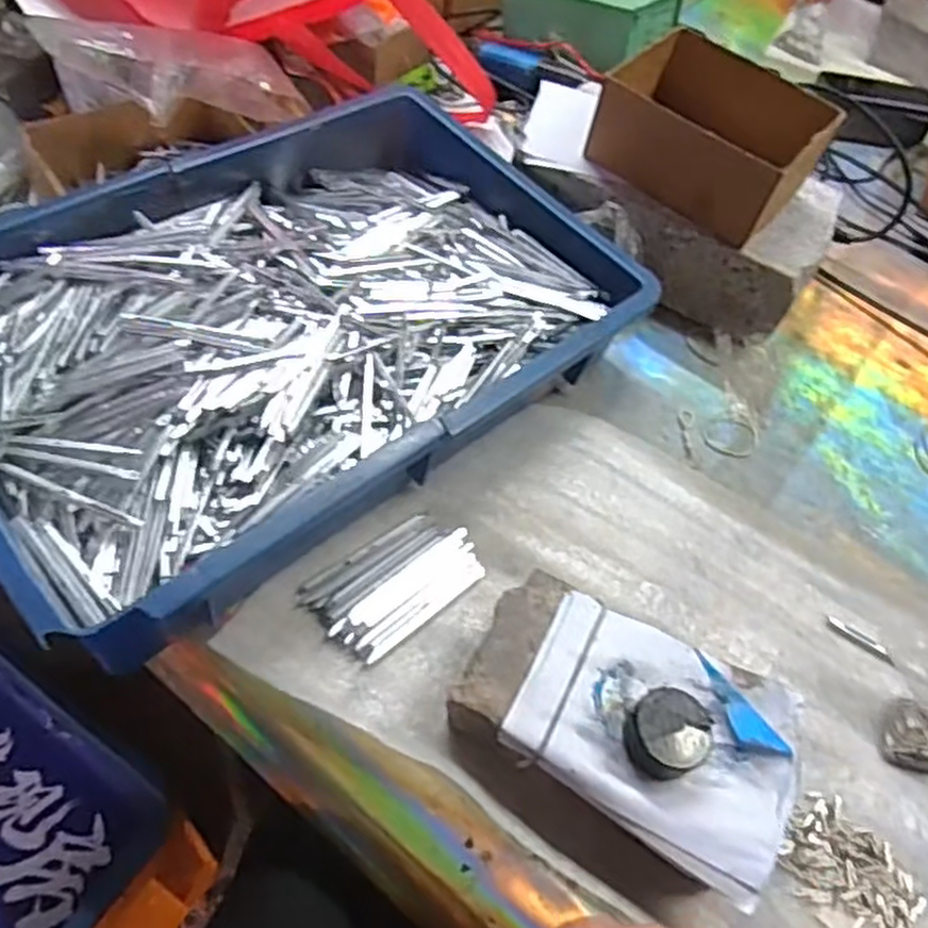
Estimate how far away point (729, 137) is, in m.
0.57
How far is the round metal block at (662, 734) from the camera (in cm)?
38.6
